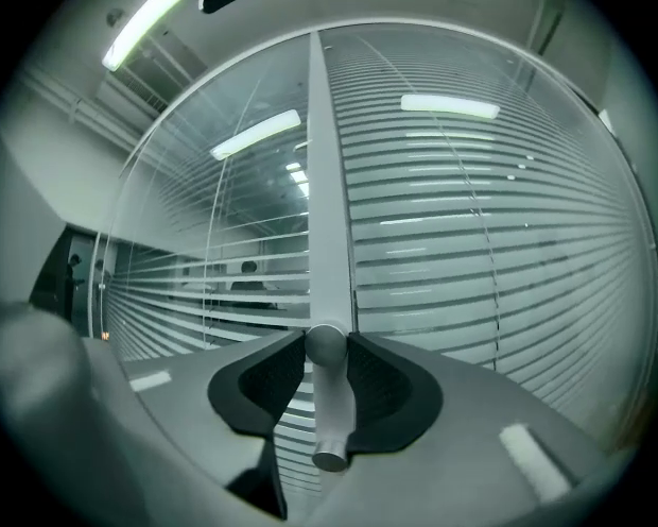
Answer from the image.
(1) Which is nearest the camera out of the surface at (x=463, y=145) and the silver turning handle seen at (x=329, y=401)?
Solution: The silver turning handle seen at (x=329, y=401) is closer to the camera.
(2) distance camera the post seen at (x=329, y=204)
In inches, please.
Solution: Close to 5.4 inches.
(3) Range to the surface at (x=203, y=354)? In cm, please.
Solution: Roughly 6.2 centimeters.
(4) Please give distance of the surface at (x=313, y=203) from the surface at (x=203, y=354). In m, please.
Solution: Estimated: 0.137 meters.
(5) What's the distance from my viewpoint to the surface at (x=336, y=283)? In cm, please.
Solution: About 12.4 centimeters from the camera.
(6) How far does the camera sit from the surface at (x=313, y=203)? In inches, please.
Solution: It's 5.5 inches away.
